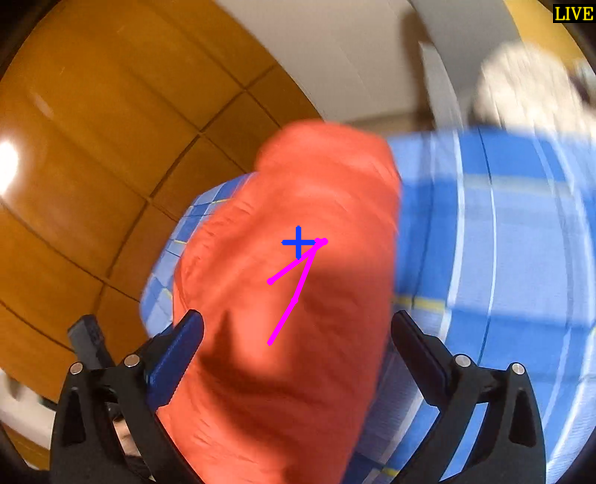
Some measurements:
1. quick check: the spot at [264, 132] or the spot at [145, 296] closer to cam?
the spot at [145, 296]
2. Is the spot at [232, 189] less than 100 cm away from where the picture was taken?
yes
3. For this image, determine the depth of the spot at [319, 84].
120.0 cm
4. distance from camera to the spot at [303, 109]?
134.1 cm
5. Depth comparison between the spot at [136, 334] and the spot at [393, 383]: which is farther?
the spot at [136, 334]
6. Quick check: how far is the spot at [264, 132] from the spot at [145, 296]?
101.9 cm
